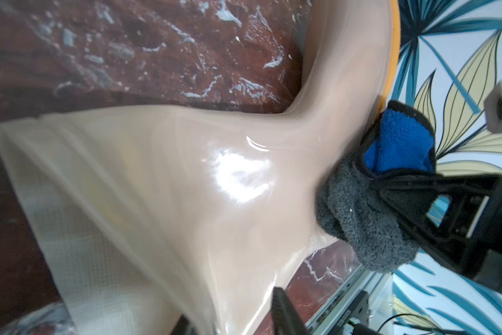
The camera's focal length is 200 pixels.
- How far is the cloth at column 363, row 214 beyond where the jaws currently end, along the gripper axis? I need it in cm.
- Around 8.2 centimetres forward.
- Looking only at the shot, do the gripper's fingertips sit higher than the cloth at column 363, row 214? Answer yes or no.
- No.
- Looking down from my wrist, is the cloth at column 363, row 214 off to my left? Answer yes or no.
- No
